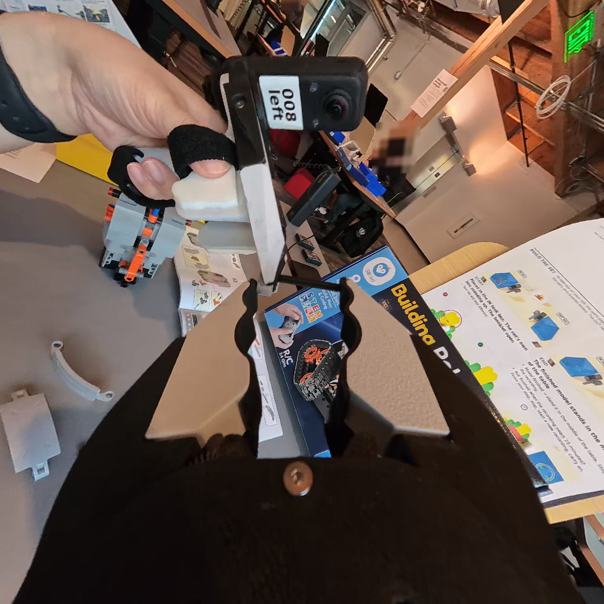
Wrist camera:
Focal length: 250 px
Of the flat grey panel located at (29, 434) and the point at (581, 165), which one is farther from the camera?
the point at (581, 165)
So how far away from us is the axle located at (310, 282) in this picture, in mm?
153 mm
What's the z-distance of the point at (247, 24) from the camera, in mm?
4751 mm
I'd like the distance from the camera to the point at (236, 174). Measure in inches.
5.8 in
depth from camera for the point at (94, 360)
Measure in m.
0.253 m
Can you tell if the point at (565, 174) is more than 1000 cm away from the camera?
no
